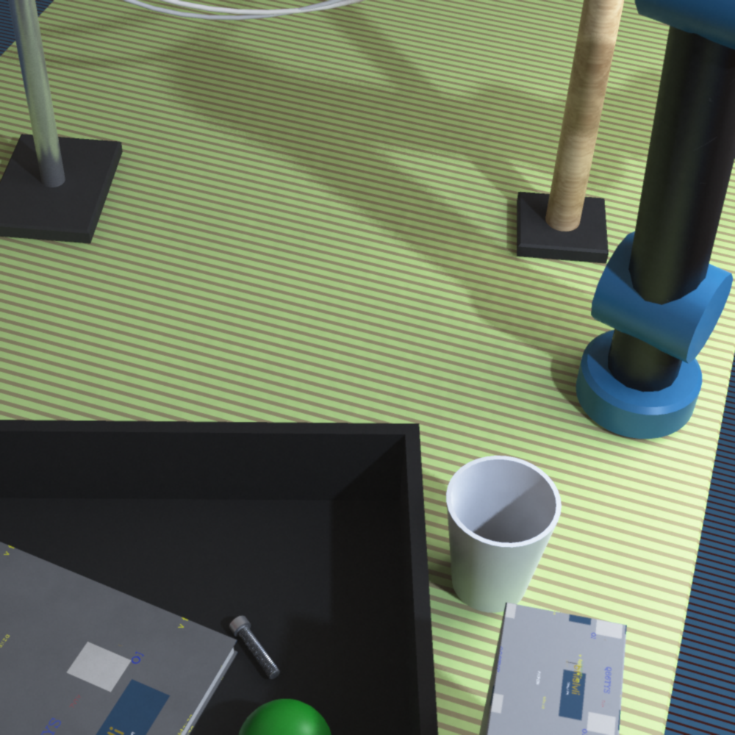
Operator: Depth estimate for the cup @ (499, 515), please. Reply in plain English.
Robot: Seen from the camera, the cup @ (499, 515) lies at a depth of 868 mm.
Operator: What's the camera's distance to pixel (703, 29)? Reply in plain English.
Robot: The range from the camera to pixel (703, 29) is 698 mm.
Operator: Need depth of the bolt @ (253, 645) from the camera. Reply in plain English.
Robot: Relative to the camera, the bolt @ (253, 645) sits at a depth of 823 mm.
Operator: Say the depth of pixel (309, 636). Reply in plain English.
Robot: By my estimate, pixel (309, 636) is 840 mm from the camera.
